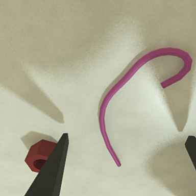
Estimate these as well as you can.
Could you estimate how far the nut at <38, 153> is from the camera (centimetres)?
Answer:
12.1 cm.
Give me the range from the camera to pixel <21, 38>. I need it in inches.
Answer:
3.4 in.
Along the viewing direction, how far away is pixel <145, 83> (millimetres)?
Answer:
96 mm.
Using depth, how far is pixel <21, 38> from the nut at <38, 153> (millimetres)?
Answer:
79 mm.
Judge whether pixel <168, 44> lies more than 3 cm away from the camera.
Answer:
Yes.
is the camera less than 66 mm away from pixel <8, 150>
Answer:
No.
